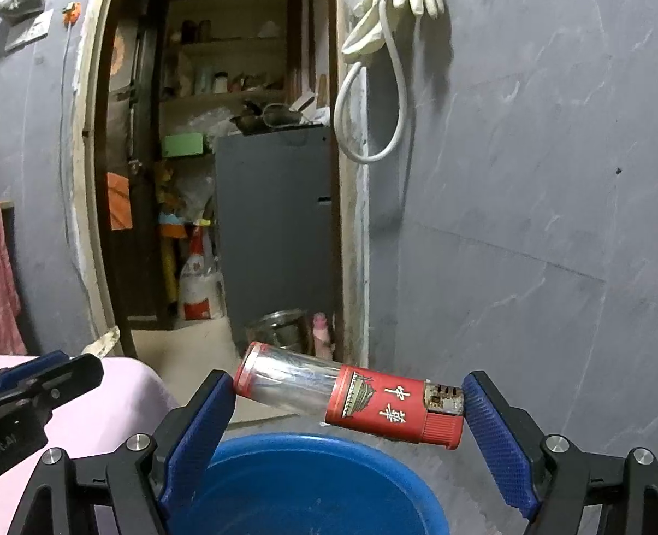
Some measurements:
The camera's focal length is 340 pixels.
**Report the depth value at the spot at pixel <131, 217>.**
1387 millimetres

**Need the closer of the spot at pixel <186, 363> and the spot at pixel <206, 244> to the camera.**
The spot at pixel <186, 363>

**Ranking the spot at pixel <541, 253> and the spot at pixel <355, 274> by distance from the camera, which comes out farther?**
The spot at pixel <355, 274>

**From the camera's viewpoint, is the spot at pixel <473, 22> closer in than the spot at pixel <346, 464>? Return a boolean.**
False

**Please give distance of the spot at pixel <355, 274> from the spot at pixel <473, 22>.**
681 millimetres

**how far between the spot at pixel <346, 464> and the spot at pixel <186, 363>**
1138 millimetres

**Please give distance of the spot at pixel <131, 217> from the spot at pixel <206, 244>.**
435 millimetres

